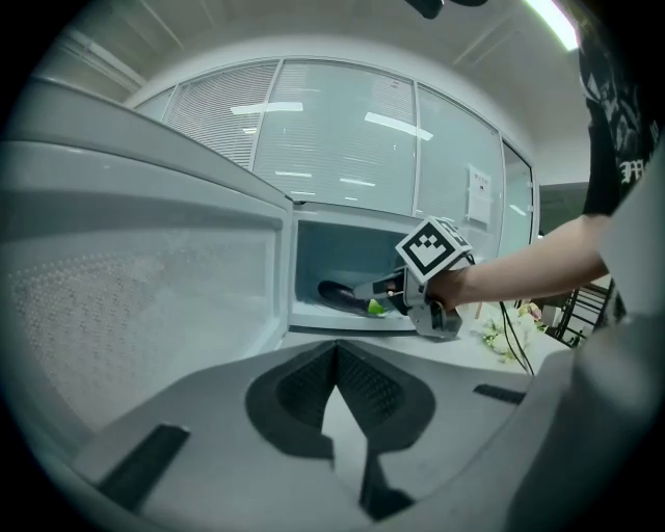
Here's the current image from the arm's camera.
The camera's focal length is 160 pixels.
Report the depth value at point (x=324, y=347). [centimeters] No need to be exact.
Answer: 9 centimeters
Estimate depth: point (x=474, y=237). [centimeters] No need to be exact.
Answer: 25 centimeters
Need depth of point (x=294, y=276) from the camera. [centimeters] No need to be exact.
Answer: 29 centimeters
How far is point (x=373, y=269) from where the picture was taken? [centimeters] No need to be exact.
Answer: 57 centimeters
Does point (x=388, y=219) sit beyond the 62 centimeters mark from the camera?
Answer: no
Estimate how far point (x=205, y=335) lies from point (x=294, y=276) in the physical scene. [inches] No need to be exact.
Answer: 8 inches
